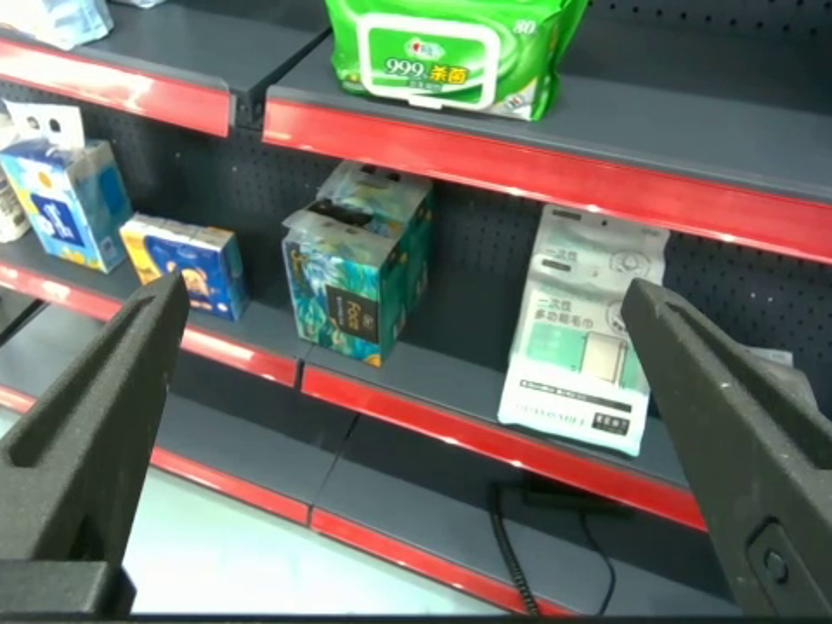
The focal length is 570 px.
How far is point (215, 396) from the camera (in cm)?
111.2
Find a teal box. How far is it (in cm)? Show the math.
Position in the image: (65, 181)
Edges: (50, 142), (109, 269)
Apparent size = sqrt((109 - 50)^2 + (269 - 142)^2) = 140 px
Actual size: about 19.1 cm
Depth = focal length * actual size / apparent size = 570 * 19.1 / 140 = 77.8 cm
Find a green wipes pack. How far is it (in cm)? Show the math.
Position in the image: (465, 54)
Edges: (333, 59), (559, 59)
Apparent size = 559 - 333 = 226 px
Actual size: about 18.1 cm
Depth = focal length * actual size / apparent size = 570 * 18.1 / 226 = 45.7 cm
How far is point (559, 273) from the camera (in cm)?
72.4
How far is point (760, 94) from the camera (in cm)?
50.3
